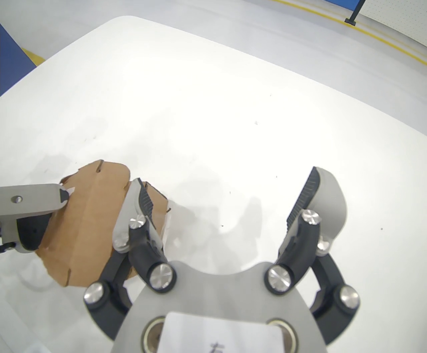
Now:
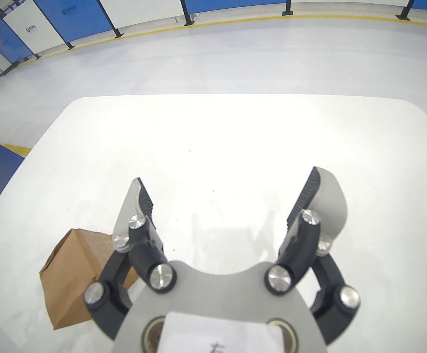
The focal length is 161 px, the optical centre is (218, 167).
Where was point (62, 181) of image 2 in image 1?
[90, 102]
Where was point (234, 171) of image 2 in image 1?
[302, 163]
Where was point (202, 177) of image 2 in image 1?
[266, 157]
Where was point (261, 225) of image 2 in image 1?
hidden
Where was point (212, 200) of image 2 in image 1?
[273, 186]
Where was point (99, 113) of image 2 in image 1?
[150, 40]
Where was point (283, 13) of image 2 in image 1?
[346, 20]
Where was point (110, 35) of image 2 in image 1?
out of view
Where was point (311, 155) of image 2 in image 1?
[381, 175]
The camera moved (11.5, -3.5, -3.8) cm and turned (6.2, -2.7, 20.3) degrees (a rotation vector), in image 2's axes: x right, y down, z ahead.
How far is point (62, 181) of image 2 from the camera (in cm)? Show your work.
Match in image 1: (90, 102)
Lens distortion: too large to triangulate
Estimated depth ≈ 34.8 cm
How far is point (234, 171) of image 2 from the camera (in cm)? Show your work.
Match in image 1: (302, 163)
Lens distortion: small
With the camera's turn undone = (302, 163) rotated by (-6.2, 2.7, -20.3) degrees = (307, 149)
Parallax in x = 307 - 234 = 73 px
Pixels from centre = 307 - 218 = 89 px
Depth = (focal length · move right - pixels from centre · move ahead) / parallax = (161 · 11.5 - 89 · (-3.8)) / 73 = (1851.5 - (-338.2)) / 73 = 2189.7 / 73 = 30.0 cm
